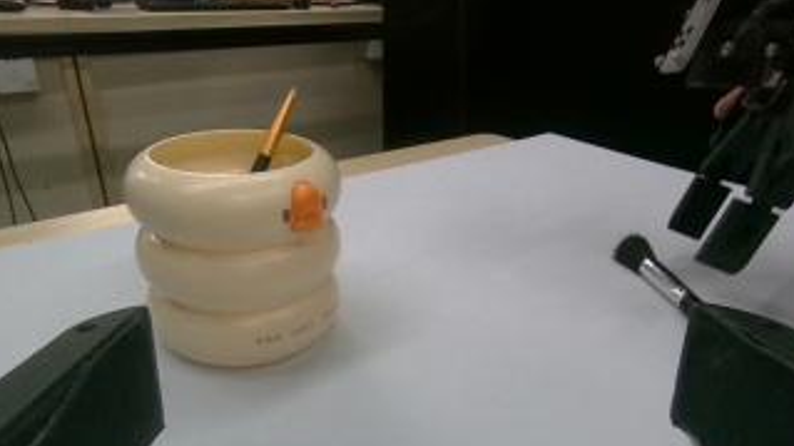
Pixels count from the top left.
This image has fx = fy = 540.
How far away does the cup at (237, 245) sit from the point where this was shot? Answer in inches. From where the picture was taken, the cup at (237, 245) is about 9.2 inches away.
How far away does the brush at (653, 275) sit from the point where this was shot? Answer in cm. The range from the camera to the brush at (653, 275) is 35.6 centimeters.
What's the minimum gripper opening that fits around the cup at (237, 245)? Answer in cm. The real width of the cup at (237, 245) is roughly 9.6 centimeters.
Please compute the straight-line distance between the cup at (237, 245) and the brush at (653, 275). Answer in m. A straight line from the cup at (237, 245) to the brush at (653, 275) would be 0.276 meters long.
